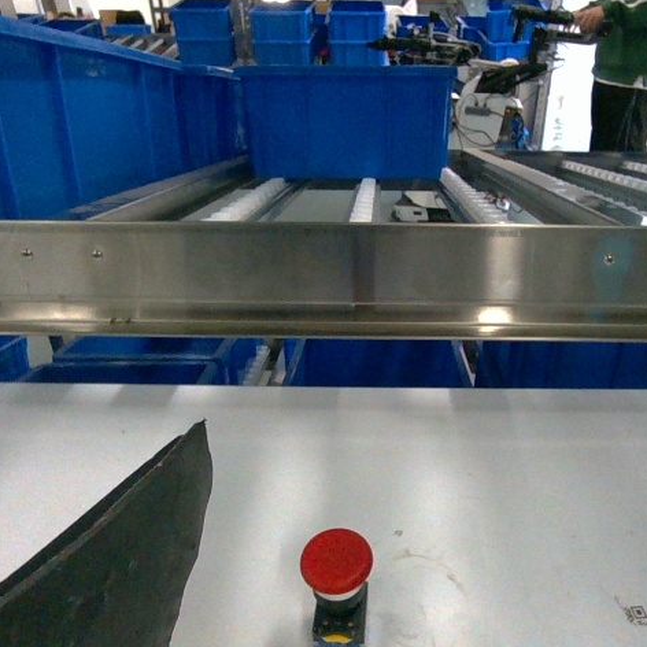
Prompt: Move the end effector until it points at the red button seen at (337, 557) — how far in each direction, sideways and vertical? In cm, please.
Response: 3.0 left / 17.8 down

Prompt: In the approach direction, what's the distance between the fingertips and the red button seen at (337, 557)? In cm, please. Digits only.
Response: 11.2

